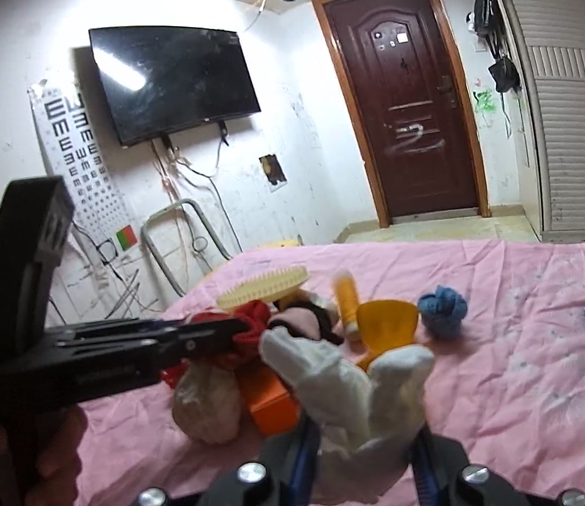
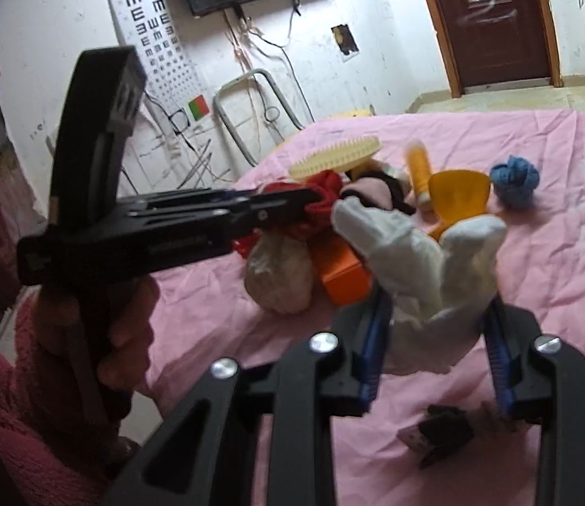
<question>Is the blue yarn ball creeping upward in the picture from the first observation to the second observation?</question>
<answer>yes</answer>
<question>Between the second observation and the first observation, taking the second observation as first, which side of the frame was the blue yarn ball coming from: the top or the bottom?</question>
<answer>the top</answer>
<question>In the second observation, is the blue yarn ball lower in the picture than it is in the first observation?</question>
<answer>no</answer>
